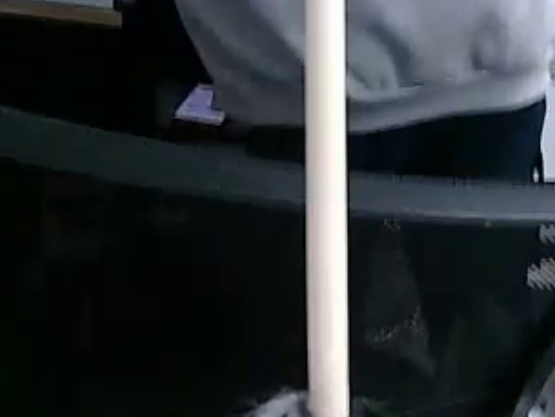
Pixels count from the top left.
Prompt: Let me know whether pixel (326,414) is farther from the camera than 20 centimetres. True or false?
Response: False

Prompt: Let me know whether pixel (295,201) is farther from the camera than 27 centimetres. True or false?
Response: True

Prompt: Let me know whether pixel (446,339) is farther from the camera than 80 centimetres. True or false?
Response: False

Prompt: Let me know whether pixel (90,297) is farther from the camera than 80 centimetres. True or false?
Response: False

Prompt: Let me know whether pixel (162,221) is farther from the camera than 92 centimetres. True or false?
Response: False

Prompt: Let me know whether pixel (383,275) is farther from the camera than 40 centimetres. True or false?
Response: True

